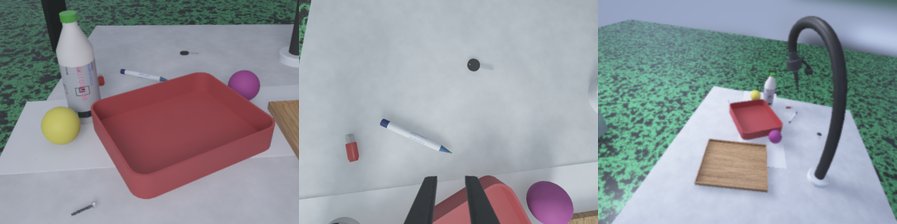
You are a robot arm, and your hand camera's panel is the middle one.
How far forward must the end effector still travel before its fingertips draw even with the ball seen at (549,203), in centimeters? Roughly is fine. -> 12 centimeters
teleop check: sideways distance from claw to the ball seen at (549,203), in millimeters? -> Right 149 millimeters
